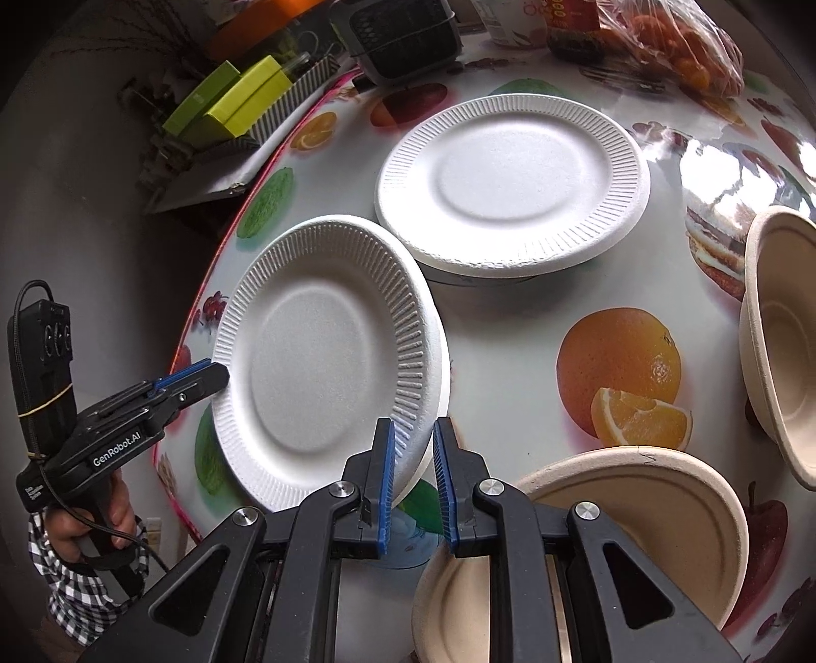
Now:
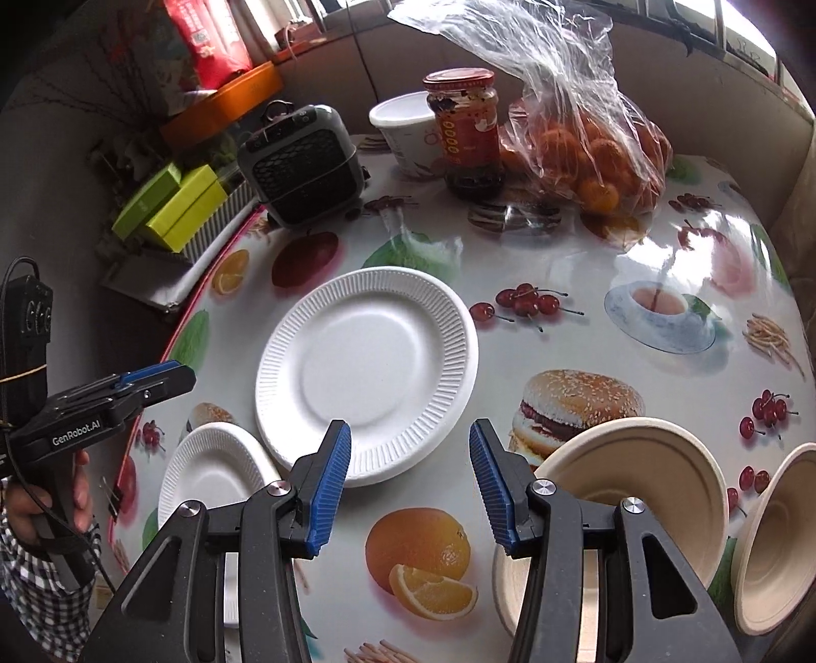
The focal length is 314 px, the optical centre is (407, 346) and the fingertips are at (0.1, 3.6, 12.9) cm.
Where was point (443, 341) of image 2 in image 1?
[607, 151]
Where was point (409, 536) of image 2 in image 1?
[611, 346]
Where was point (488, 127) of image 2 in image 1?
[590, 0]
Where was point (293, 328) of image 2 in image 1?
[418, 144]
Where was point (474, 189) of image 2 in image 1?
[581, 53]
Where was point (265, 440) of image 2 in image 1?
[395, 234]
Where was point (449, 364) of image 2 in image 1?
[619, 171]
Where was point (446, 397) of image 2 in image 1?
[622, 197]
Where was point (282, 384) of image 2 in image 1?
[413, 188]
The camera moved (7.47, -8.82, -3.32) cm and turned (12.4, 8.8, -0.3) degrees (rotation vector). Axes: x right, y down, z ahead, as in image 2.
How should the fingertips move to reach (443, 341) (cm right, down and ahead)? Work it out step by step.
Same point in image 1: (607, 151)
Lens distortion: too large to triangulate
Depth: about 21.3 cm
Right of the camera = (x - centre x) * depth / focal length = (443 - 407) * 21.3 / 314 = 2.4 cm
Down from the camera = (y - centre y) * depth / focal length = (341 - 346) * 21.3 / 314 = -0.3 cm
From the fingertips = (right, down, depth) - fingertips = (2.4, -0.3, 21.3) - (0.1, 3.6, 12.9) = (2.3, -3.9, 8.4) cm
If I closed now, would that point be between the fingertips? no
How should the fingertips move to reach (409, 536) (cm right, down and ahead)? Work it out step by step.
Same point in image 1: (611, 346)
Lens distortion: too large to triangulate
Depth: about 16.8 cm
Right of the camera: about 0.1 cm
Down from the camera: about 11.7 cm
From the fingertips = (right, down, depth) - fingertips = (0.1, 11.7, 16.8) - (0.1, 3.6, 12.9) = (0.0, 8.1, 3.9) cm
If I closed now, would that point be between the fingertips? no
